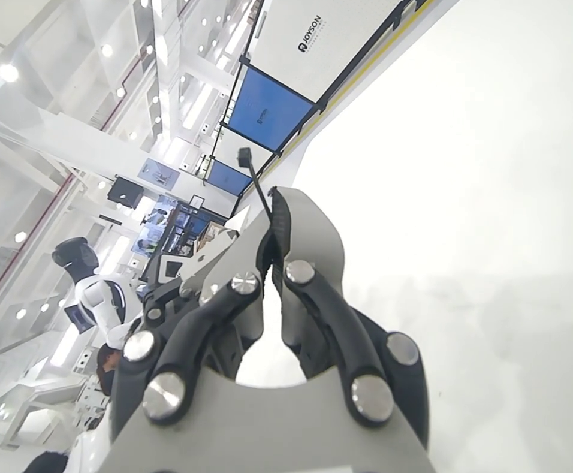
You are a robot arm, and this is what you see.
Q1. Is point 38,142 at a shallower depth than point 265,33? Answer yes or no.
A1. No.

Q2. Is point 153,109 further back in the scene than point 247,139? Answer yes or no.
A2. Yes.

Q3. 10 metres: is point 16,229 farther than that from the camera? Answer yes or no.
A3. No.

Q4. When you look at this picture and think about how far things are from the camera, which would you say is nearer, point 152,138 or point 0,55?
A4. point 0,55

